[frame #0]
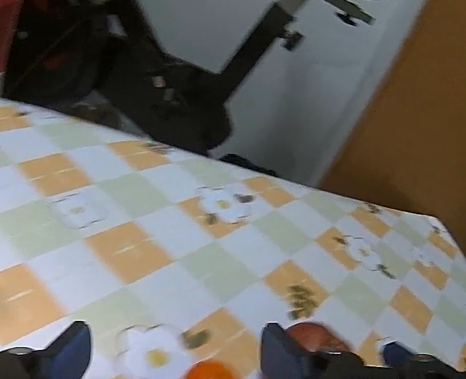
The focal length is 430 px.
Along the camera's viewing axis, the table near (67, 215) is 32.7 centimeters out.
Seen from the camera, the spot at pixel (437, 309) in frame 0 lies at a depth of 44.9 centimeters.
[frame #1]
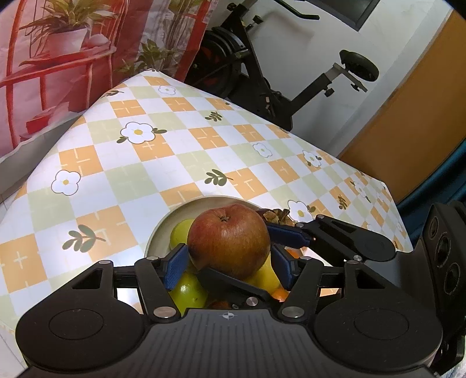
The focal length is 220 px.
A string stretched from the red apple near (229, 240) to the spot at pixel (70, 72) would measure 74.2 centimeters.
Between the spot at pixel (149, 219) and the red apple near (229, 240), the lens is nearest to the red apple near (229, 240).
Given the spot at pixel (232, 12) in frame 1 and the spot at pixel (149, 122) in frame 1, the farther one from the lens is the spot at pixel (232, 12) in frame 1.
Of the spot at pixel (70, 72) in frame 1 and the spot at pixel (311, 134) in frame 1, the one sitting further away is the spot at pixel (311, 134) in frame 1.
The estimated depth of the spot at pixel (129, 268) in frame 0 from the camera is 31.1 centimeters.
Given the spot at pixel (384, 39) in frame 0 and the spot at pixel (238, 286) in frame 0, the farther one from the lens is the spot at pixel (384, 39) in frame 0.
